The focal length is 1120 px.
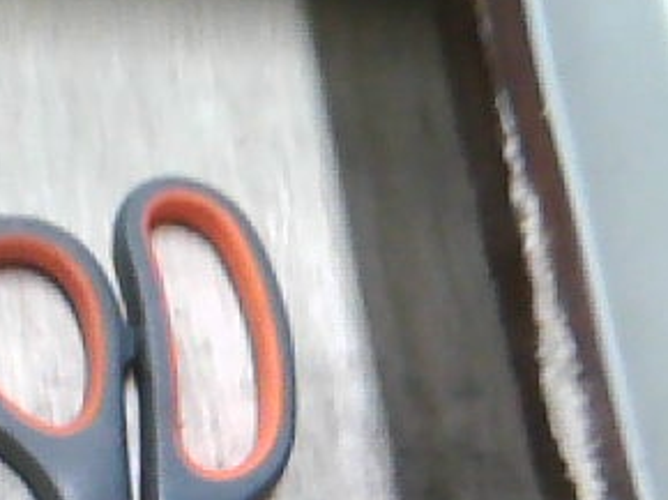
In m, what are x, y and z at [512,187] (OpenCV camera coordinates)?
(0.027, -0.009, 0.180)

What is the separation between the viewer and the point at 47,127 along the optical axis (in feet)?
0.793

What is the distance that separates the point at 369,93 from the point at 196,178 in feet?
0.172

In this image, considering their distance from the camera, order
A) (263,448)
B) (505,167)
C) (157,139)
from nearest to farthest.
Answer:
(505,167) < (263,448) < (157,139)

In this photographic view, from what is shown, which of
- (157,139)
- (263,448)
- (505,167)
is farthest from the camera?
(157,139)

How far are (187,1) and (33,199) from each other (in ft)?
0.211

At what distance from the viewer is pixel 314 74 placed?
275 millimetres

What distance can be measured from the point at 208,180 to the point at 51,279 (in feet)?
0.144

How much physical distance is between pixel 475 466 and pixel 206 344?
2.53 inches

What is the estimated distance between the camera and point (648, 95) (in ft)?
0.528

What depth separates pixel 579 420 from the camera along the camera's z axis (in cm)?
16.9

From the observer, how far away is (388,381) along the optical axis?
9.85 inches

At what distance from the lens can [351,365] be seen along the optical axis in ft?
0.818

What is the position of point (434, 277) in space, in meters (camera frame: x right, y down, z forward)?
(0.023, 0.006, 0.264)

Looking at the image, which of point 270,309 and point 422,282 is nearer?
point 270,309

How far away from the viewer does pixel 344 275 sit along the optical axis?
257 millimetres

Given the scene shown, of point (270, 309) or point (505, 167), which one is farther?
point (270, 309)

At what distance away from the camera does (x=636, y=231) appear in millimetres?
162

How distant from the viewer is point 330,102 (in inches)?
10.79

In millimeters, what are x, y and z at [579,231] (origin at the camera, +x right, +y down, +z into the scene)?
(36, -3, 171)

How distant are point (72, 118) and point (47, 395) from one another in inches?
2.47

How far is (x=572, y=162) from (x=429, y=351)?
91 mm

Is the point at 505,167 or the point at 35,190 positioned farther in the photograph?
the point at 35,190
